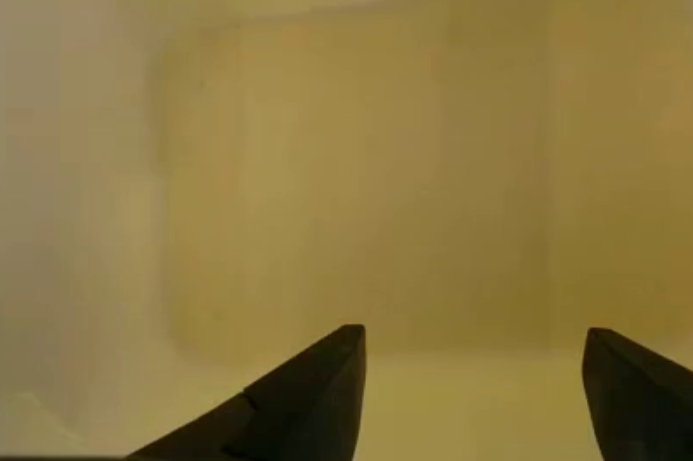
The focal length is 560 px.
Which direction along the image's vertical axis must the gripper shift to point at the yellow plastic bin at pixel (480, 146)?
up
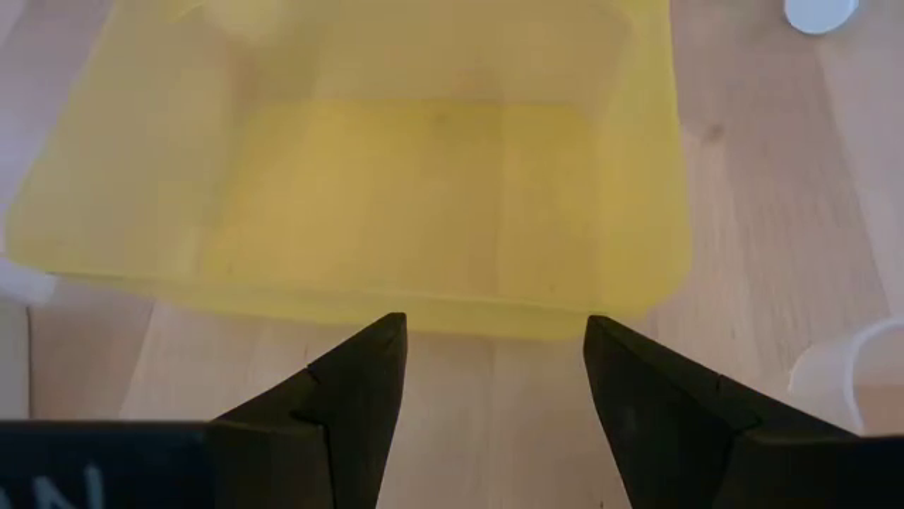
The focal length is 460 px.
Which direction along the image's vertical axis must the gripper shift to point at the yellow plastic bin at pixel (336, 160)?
up
